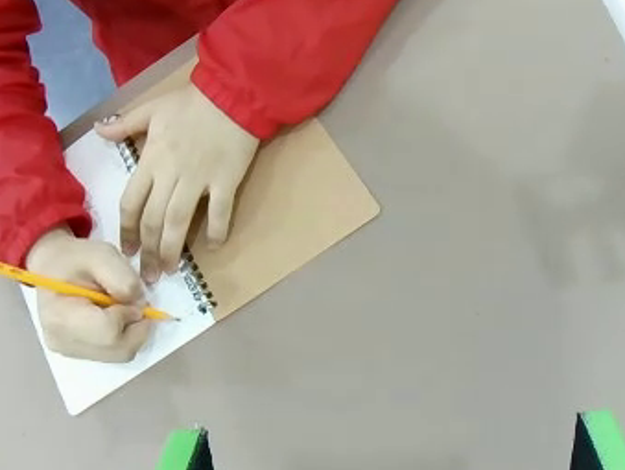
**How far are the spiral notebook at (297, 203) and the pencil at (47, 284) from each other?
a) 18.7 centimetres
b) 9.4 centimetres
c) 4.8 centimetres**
a

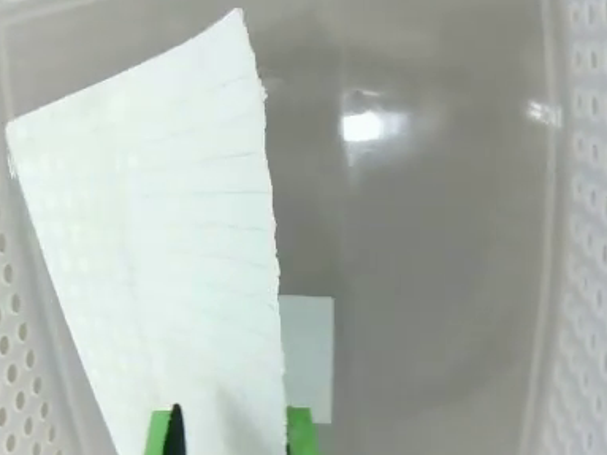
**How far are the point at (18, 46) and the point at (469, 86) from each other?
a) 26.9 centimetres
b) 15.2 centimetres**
b

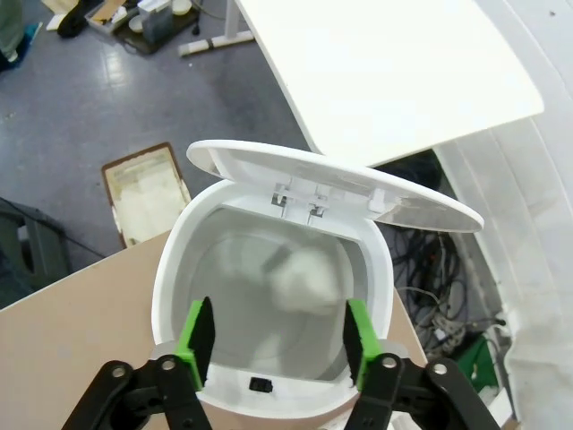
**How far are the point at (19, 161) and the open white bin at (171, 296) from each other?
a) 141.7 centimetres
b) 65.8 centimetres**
a

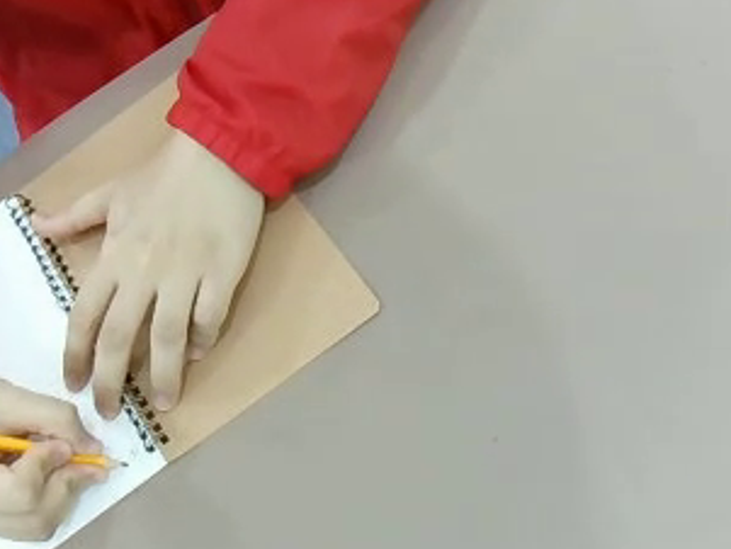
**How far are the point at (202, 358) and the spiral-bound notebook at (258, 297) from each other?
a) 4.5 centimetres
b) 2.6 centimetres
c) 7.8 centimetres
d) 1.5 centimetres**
a

